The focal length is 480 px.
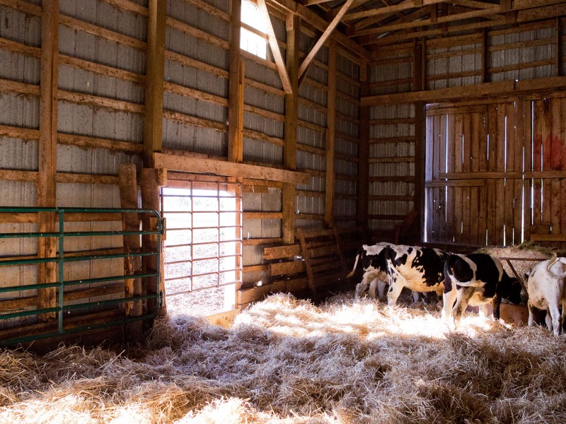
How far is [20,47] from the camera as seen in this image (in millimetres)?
5462

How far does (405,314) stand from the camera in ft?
26.4

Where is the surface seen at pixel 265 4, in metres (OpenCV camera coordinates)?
(-0.32, -3.86, 8.95)

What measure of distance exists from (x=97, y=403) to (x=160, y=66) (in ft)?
15.2

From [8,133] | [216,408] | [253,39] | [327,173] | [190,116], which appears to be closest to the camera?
[216,408]

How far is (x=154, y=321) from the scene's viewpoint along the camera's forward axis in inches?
250

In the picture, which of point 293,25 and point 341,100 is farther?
point 341,100

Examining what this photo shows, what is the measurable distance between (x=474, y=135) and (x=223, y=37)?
717 centimetres

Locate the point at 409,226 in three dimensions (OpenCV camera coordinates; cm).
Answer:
(328, 38, 1249)

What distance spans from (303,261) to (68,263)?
5398 mm

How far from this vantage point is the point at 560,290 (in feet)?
21.3

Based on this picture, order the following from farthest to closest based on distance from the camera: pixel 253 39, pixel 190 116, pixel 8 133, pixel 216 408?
pixel 253 39, pixel 190 116, pixel 8 133, pixel 216 408

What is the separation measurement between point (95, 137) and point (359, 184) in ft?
27.1

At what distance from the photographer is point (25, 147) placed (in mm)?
5558

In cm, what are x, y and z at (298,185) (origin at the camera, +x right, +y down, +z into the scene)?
(33, -58, 1052)

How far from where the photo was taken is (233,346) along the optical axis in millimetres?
6144

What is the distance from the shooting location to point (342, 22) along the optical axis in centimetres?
1181

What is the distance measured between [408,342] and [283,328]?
71.7 inches

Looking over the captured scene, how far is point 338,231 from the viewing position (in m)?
11.7

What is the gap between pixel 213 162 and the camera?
25.0 ft

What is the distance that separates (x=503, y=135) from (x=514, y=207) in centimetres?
181

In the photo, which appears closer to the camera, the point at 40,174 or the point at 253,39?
the point at 40,174
